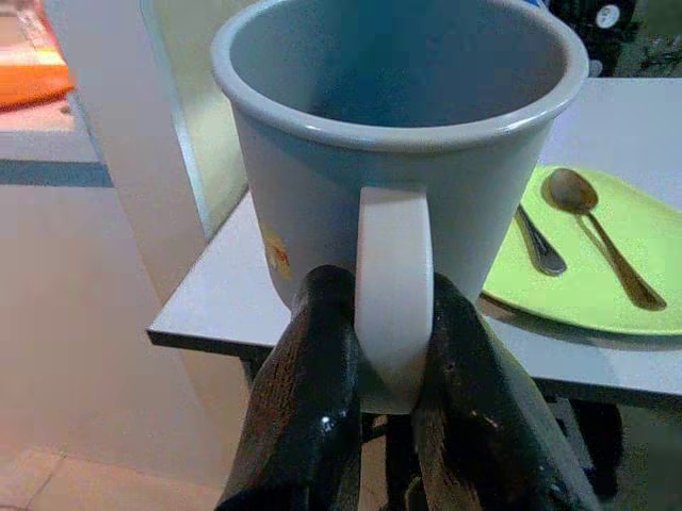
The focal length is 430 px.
### Can you estimate how far pixel (120, 241) is from the grey mug at (400, 137)?
a) 480 mm
b) 737 mm
a

### Tell me the distance between the camera and pixel (34, 117).
a) 894 mm
b) 426 mm
b

### I'd like the distance from the camera to the grey mug at (400, 137).
a) 36 mm
b) 75 mm
c) 18 mm
d) 153 mm
b

### How far is pixel (257, 97) located from pixel (659, 287)?
a) 315 mm
b) 165 mm
a

### checking depth order, pixel (92, 49) or pixel (257, 97) nearer the camera?
a) pixel (92, 49)
b) pixel (257, 97)
b

